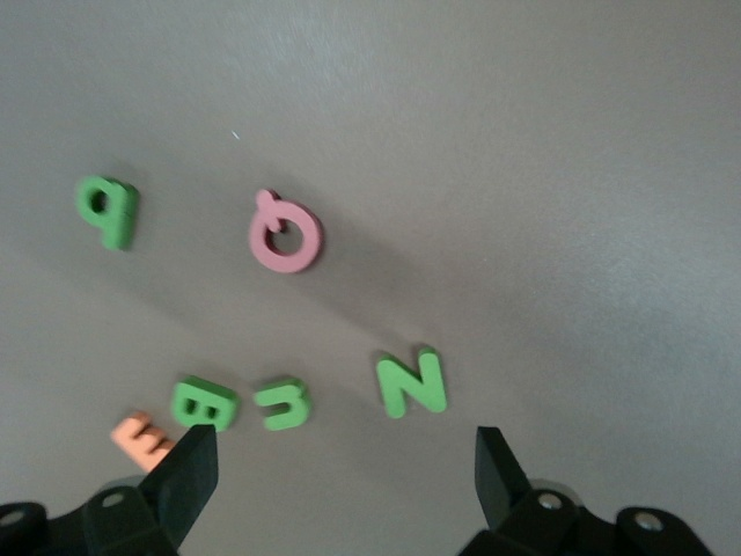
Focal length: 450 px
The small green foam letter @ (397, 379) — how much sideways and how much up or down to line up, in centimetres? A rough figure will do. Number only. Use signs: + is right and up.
[2, 1]
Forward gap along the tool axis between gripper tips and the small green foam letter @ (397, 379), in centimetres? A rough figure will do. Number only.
6
